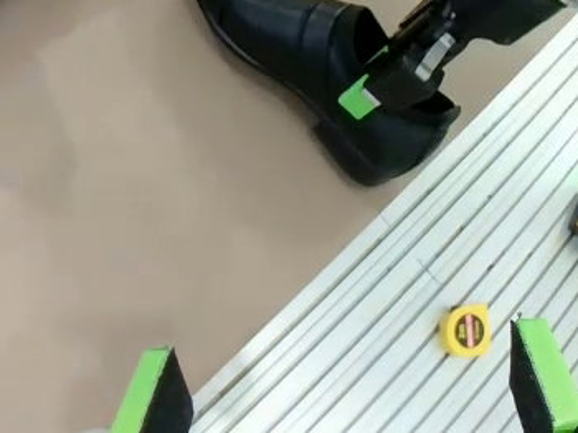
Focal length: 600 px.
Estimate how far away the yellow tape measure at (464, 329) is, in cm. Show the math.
Actual span ≈ 5.9 cm
Edge pixels: (461, 306), (468, 357)
Span in the image = √((468 − 461)² + (357 − 306)²) = 51 px
Distance = focal length × actual span / span in the image = 600 × 5.9 / 51 = 69.4 cm
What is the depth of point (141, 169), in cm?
46.1
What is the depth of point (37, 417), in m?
0.389
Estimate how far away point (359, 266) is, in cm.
65.3
